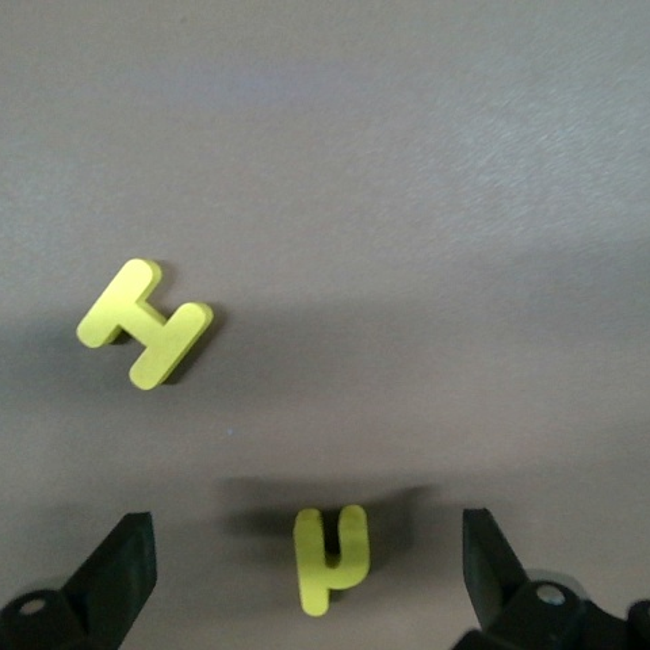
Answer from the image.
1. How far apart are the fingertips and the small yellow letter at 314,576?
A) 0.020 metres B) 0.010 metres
A
